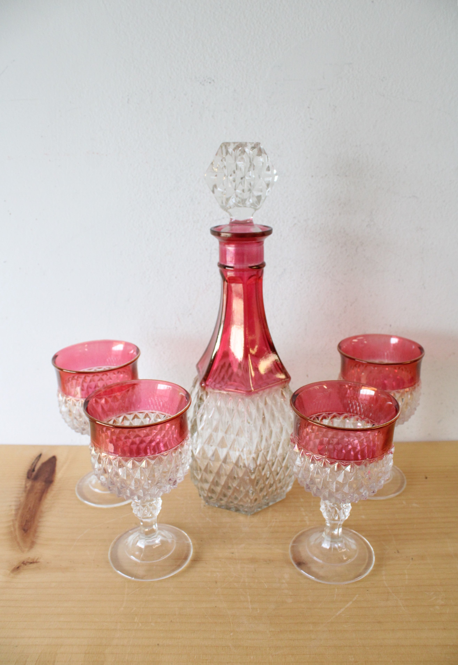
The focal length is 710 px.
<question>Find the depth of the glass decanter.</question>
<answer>roughly 22.6 inches</answer>
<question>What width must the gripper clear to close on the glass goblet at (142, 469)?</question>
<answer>roughly 2.8 inches</answer>
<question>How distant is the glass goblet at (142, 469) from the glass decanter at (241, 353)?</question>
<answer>roughly 4.9 inches</answer>
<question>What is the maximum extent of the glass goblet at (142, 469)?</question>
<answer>roughly 5.9 inches</answer>
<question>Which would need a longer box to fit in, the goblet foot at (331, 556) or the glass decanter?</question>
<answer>the glass decanter</answer>
